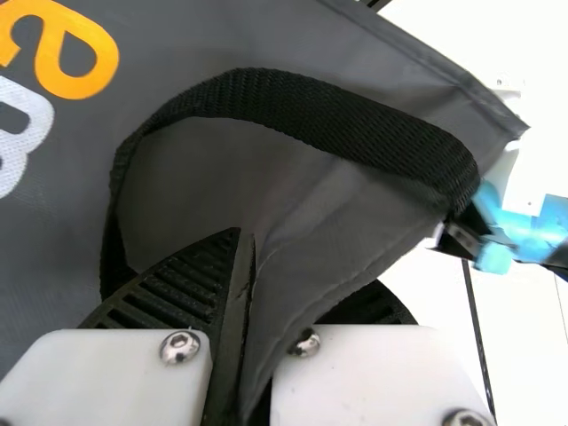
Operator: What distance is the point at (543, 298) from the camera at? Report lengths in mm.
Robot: About 637 millimeters.
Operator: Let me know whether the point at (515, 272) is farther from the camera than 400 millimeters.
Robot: Yes.
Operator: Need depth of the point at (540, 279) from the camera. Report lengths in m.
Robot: About 0.642 meters.
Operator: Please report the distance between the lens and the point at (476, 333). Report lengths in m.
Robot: About 0.517 meters.
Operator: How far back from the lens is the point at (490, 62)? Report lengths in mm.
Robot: About 619 millimeters.
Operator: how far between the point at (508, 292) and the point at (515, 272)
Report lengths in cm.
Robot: About 4.4 centimeters.
